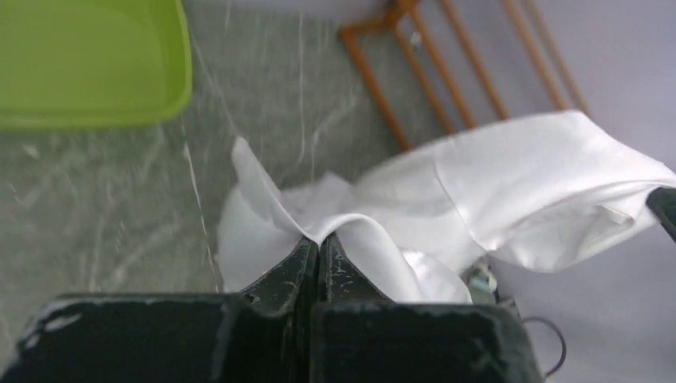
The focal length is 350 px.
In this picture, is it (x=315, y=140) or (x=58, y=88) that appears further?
(x=315, y=140)

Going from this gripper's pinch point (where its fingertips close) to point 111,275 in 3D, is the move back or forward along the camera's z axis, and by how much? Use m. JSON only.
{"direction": "forward", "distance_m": 0.279}

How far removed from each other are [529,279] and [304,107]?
643 mm

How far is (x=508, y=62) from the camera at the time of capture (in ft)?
2.332

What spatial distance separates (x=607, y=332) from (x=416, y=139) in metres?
0.553

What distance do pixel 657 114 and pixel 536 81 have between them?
19.9cm

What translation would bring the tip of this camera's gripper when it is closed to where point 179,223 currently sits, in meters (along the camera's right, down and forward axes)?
(-0.217, 0.025, 0.337)

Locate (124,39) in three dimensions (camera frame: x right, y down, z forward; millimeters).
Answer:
(-318, -231, 510)

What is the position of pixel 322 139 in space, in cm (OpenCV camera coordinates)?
(-2.8, -10.4, 65.9)

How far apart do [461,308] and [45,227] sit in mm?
520

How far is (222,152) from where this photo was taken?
0.547 metres

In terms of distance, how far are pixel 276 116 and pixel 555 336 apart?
2.534 feet

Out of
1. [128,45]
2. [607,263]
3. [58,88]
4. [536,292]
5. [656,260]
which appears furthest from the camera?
[536,292]

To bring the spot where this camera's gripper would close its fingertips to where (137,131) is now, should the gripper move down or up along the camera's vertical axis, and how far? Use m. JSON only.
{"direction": "up", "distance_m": 0.107}

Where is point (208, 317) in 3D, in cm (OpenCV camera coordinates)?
(-1.2, 1.2, 3.3)

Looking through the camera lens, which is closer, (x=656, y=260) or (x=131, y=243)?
(x=131, y=243)

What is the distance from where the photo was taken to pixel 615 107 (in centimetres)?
61.7

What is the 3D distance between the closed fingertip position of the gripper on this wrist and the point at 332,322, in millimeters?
117

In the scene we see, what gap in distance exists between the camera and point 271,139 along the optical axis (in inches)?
23.63

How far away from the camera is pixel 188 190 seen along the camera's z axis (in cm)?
50.5

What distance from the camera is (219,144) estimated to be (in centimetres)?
54.8

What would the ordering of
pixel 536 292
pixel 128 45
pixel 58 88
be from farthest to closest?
1. pixel 536 292
2. pixel 128 45
3. pixel 58 88

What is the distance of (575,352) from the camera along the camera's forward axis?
0.738 metres

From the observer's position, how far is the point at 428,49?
665 millimetres

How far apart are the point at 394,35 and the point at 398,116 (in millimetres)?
226

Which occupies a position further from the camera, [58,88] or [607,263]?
[607,263]

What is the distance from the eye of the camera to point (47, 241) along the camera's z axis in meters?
0.405
